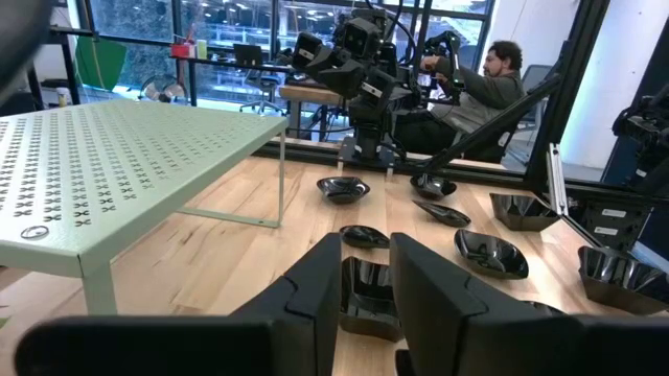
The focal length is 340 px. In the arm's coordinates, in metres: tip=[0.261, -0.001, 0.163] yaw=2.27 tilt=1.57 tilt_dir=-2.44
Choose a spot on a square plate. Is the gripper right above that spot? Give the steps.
Square plate: at (366, 298)
Going straight down, the gripper lands: below the picture
Offset right in the picture ≈ 0.030 m
Offset up in the picture ≈ 0.192 m
Picture right, in the arm's axes = (cos(yaw), sin(yaw)) = (cos(2.27), sin(2.27)) = (-0.644, 0.765)
Picture up, in the arm's axes = (-sin(yaw), cos(yaw)) = (-0.765, -0.644)
Move = offset right * picture right + offset up * picture up = 0.030 * (-0.644, 0.765) + 0.192 * (-0.765, -0.644) = (-0.166, -0.101) m
Target = tip + move = (0.261, -0.001) + (-0.166, -0.101) = (0.095, -0.102) m
Distance to move = sqrt((-0.166)^2 + (-0.101)^2) = 0.194 m
Lined up (within 0.02 m)? 0.194 >= 0.02, so no
